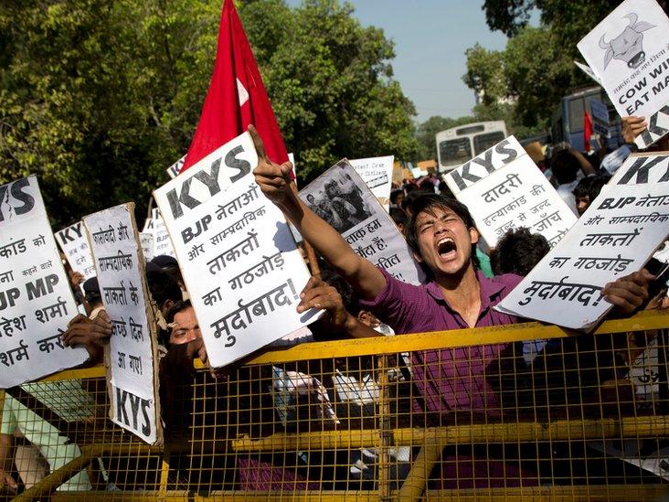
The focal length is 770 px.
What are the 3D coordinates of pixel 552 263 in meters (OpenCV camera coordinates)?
(0.82, 0.05, 2.93)

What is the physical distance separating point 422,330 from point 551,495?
79cm

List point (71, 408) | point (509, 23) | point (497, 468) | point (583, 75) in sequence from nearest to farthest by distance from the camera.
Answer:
point (497, 468)
point (71, 408)
point (509, 23)
point (583, 75)

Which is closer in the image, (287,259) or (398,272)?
(287,259)

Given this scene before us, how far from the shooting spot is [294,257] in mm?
3010

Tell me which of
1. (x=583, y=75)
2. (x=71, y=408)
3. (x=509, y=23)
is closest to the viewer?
(x=71, y=408)

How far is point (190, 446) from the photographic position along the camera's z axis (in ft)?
10.7

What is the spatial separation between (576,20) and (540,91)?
2715 cm

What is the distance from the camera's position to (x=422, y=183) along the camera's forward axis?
21867mm

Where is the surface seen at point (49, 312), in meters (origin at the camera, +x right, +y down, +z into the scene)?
(-1.32, 0.29, 3.52)

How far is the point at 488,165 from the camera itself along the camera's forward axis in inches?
242

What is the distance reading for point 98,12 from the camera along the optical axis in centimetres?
1351

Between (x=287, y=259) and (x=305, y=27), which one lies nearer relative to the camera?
(x=287, y=259)

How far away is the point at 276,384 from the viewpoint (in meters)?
3.27

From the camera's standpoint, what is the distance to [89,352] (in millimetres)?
3476

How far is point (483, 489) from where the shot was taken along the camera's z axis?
9.06ft

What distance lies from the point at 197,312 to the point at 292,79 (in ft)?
96.4

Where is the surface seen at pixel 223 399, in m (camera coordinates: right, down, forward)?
(-0.49, 0.65, 3.37)

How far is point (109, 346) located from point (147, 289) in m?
0.49

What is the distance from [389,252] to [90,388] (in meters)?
2.12

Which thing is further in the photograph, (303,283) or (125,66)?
(125,66)

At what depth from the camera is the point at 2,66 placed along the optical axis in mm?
17197

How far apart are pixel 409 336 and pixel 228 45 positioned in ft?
8.50
